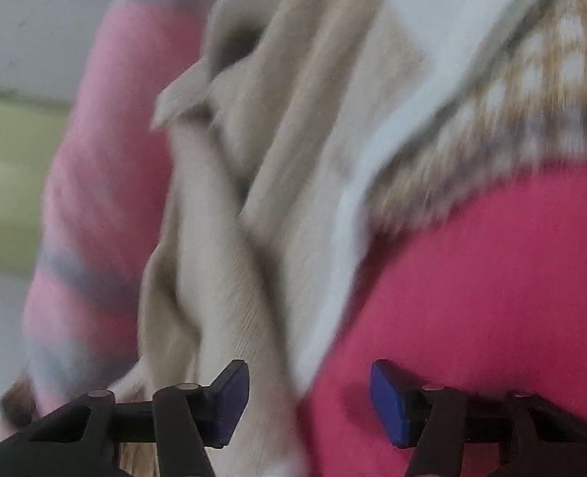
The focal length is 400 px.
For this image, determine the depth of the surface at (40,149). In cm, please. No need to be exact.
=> 204 centimeters from the camera.
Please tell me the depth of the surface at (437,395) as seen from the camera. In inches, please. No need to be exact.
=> 4 inches from the camera.
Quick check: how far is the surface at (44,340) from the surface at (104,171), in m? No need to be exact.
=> The distance is about 0.45 meters.
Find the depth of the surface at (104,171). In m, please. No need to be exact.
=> Looks like 0.79 meters.
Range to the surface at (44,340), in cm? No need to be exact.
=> Estimated at 85 centimeters.
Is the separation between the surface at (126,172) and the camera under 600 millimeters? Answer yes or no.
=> No.
